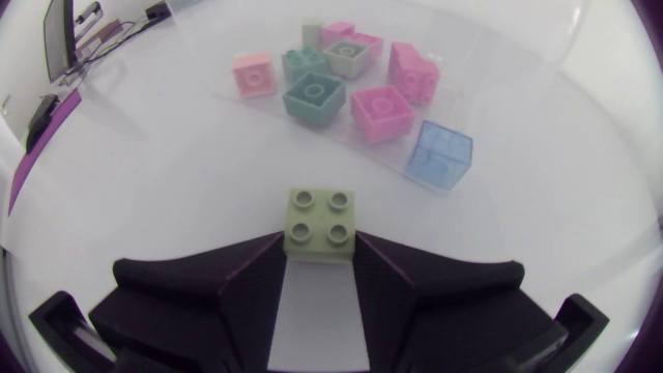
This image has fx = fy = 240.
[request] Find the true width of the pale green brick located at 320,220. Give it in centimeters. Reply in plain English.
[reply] A gripper closing on the pale green brick located at 320,220 needs an opening of about 3.0 cm.
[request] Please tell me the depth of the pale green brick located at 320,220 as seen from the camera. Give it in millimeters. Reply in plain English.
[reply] Seen from the camera, the pale green brick located at 320,220 lies at a depth of 102 mm.
